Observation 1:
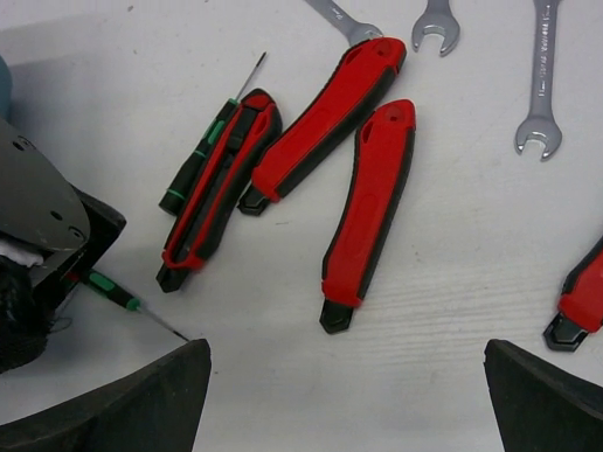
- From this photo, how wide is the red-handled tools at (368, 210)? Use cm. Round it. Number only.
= 3
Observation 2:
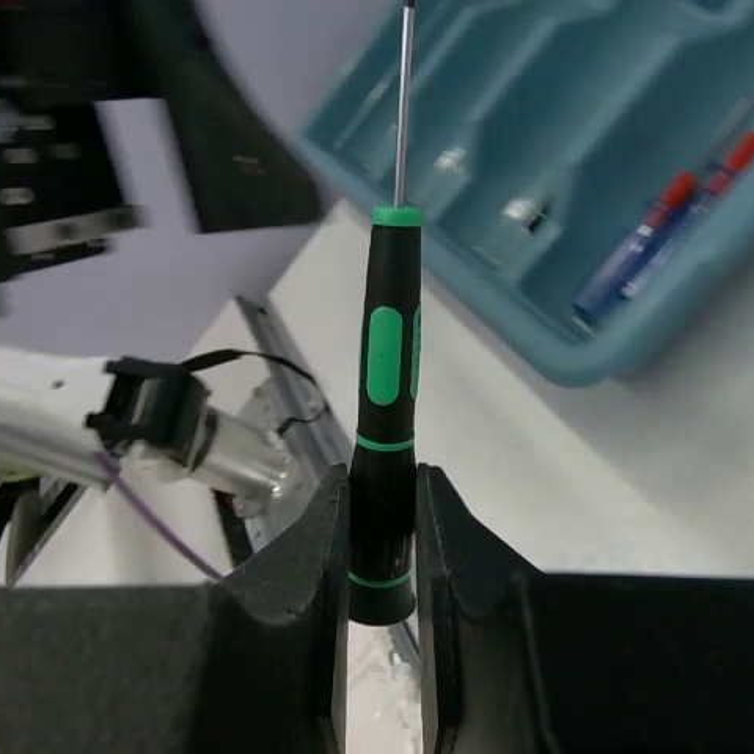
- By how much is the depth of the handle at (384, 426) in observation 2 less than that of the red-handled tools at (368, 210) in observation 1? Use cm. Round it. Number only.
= 16
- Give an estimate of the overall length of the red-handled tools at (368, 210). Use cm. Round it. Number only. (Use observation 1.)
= 16
